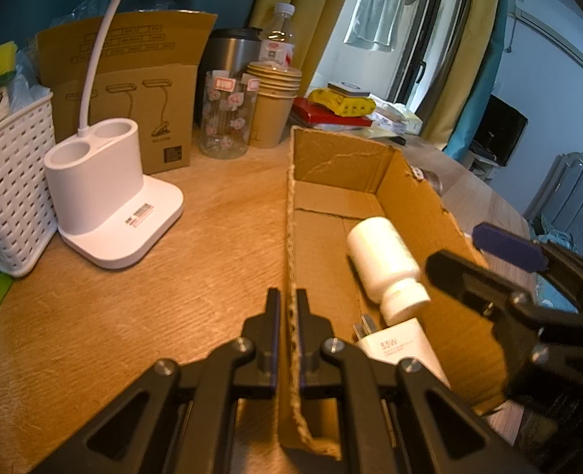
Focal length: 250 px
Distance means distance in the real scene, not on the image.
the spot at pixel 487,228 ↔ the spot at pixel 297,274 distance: 14.2 cm.
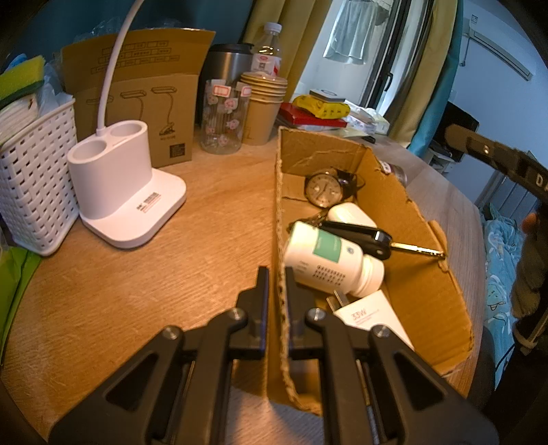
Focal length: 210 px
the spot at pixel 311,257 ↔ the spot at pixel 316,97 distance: 41.4 cm.
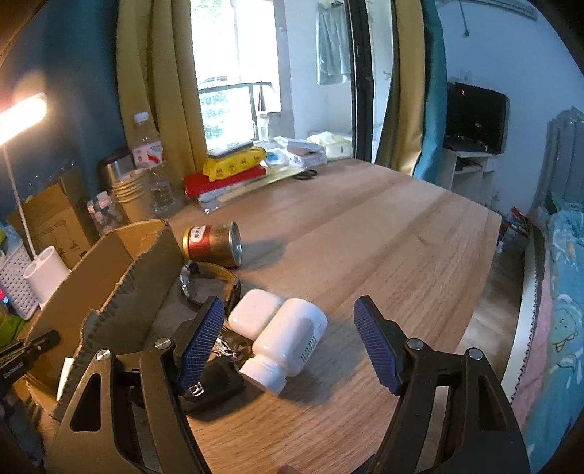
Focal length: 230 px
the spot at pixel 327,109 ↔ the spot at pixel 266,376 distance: 261.6 cm.
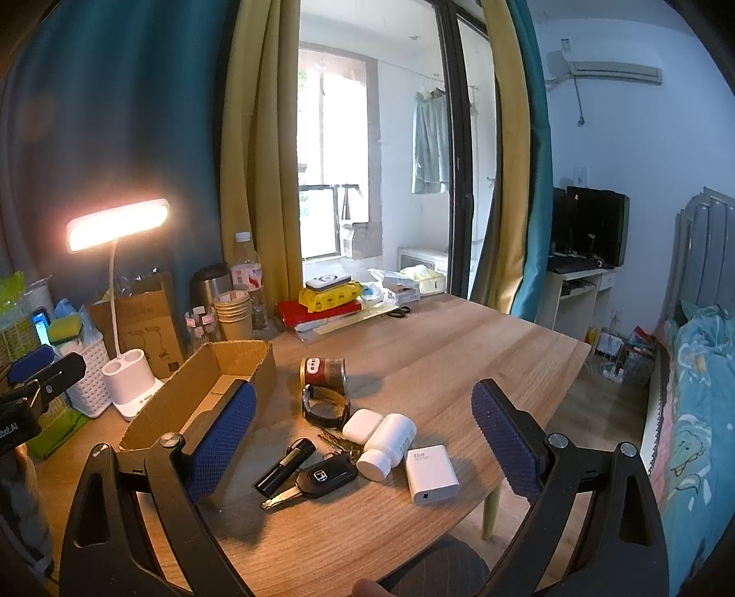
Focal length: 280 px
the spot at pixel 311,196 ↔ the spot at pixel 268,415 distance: 222.8 cm.
